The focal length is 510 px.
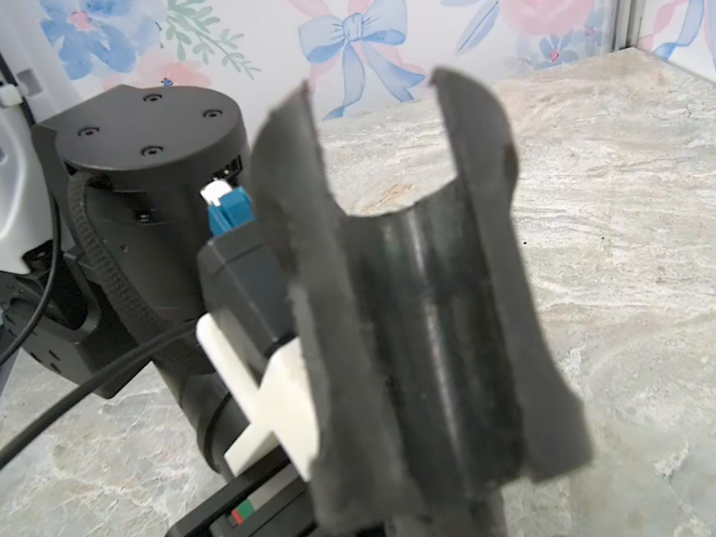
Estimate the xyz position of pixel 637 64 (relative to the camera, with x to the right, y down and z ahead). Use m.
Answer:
(0.359, -0.243, 0.618)

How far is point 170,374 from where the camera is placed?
21.1 cm

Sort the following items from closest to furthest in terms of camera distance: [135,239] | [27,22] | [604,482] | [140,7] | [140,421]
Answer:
[135,239] → [27,22] → [604,482] → [140,421] → [140,7]

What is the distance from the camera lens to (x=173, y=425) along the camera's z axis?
1.090 ft

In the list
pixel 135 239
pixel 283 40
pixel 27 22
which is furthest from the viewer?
pixel 283 40

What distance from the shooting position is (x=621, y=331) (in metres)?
0.31

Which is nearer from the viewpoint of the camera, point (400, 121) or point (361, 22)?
point (400, 121)

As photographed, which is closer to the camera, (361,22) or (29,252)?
(29,252)

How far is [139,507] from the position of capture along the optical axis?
29.4 cm

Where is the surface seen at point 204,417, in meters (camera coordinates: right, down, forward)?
(-0.054, 0.051, 0.196)

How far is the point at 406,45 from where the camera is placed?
2.237ft

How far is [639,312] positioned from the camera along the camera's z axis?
321 mm

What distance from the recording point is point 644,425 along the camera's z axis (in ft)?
0.86

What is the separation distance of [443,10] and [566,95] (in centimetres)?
19.8

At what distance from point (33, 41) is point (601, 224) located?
373 mm

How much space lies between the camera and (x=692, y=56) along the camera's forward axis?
0.61 metres

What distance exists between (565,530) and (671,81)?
21.34 inches

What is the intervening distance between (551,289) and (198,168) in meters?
0.27

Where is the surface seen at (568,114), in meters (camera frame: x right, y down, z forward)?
(0.237, -0.161, 0.551)

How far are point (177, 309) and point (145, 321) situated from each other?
0.047ft

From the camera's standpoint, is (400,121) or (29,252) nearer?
(29,252)

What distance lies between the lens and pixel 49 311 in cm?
22.4

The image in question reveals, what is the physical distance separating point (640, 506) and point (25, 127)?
30.1 cm
